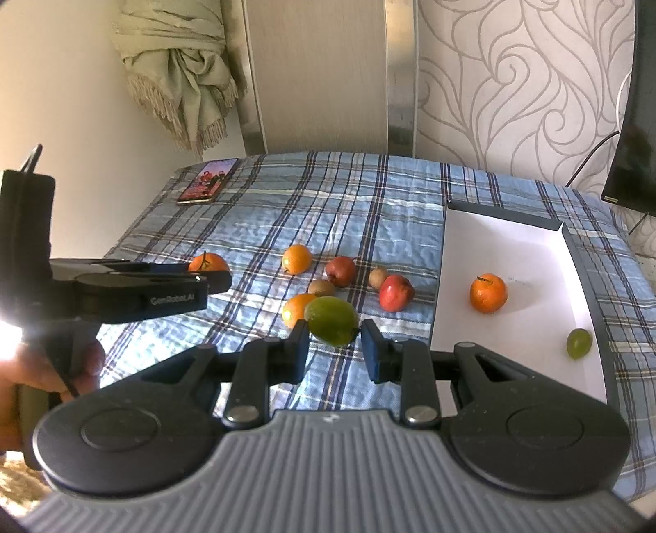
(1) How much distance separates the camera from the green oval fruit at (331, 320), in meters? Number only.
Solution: 0.144
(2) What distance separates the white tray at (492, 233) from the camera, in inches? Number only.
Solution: 14.0
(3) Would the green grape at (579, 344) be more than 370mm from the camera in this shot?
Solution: no
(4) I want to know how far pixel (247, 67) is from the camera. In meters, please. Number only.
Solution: 0.543
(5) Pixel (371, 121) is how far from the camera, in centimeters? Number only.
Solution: 56.9
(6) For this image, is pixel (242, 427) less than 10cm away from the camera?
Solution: yes
